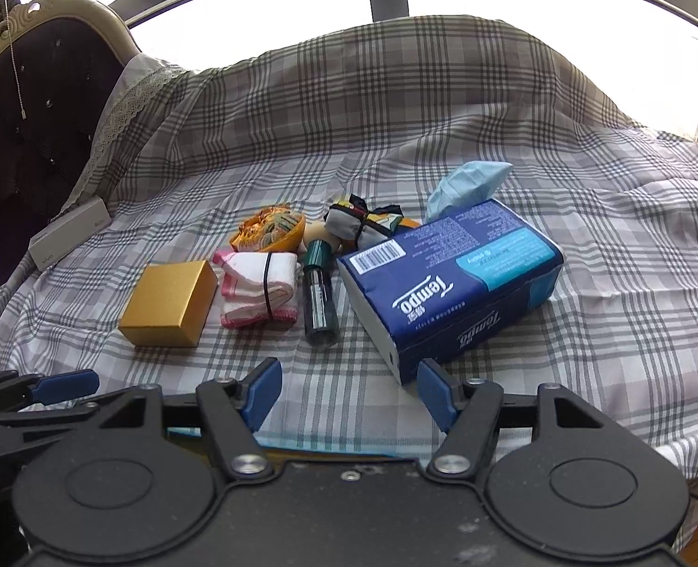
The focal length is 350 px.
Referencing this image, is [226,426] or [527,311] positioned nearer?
[226,426]

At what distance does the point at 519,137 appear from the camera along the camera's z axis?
18.82 inches

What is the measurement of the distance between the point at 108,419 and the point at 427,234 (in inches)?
10.10

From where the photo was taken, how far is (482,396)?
0.083 m

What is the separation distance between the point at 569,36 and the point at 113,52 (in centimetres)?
97.0

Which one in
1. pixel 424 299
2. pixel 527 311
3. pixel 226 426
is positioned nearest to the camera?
pixel 226 426

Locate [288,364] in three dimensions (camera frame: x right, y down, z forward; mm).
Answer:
(-51, 68, 283)

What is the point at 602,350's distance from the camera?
0.237 m

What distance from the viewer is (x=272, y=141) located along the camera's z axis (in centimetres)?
56.0

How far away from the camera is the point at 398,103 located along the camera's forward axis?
49.9cm

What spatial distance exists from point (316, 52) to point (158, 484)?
0.601 metres

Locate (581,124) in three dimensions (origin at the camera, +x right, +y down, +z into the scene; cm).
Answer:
(43.1, -29.4, 48.8)

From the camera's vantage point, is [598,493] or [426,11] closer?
[598,493]

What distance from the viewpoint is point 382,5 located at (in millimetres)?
478

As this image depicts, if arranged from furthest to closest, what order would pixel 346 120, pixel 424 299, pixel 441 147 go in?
pixel 346 120 → pixel 441 147 → pixel 424 299

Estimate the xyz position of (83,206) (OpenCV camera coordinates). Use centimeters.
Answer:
(-53.3, -15.3, 53.2)

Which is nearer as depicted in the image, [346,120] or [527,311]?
[527,311]

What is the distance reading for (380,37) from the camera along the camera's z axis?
458mm

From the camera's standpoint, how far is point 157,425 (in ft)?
0.215

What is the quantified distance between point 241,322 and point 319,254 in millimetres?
100

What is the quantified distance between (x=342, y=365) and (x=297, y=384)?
0.040 meters

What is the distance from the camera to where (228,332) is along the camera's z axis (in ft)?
1.039

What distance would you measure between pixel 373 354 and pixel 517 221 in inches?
6.68
